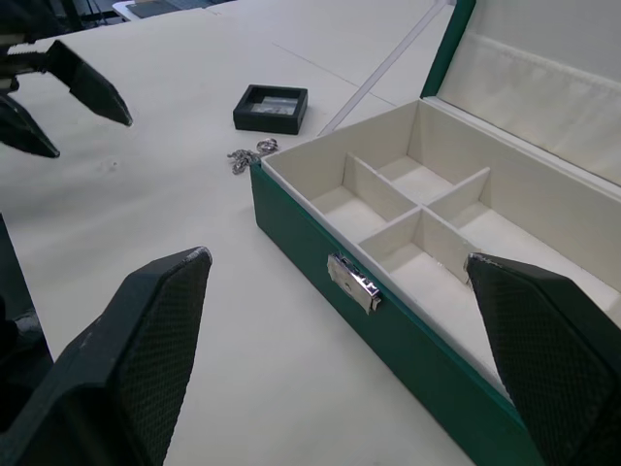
Question: I'd like the distance from the camera to the metal clasp at (343, 272). (in millimeters) No need to be exact. Say it as you would aloud.
Answer: Two hundred millimetres.

Question: What's the span of the metal clasp at (343, 272) along its longest direction in millimeters? No need to be exact. Say it as you would aloud.
Answer: Thirty-six millimetres.

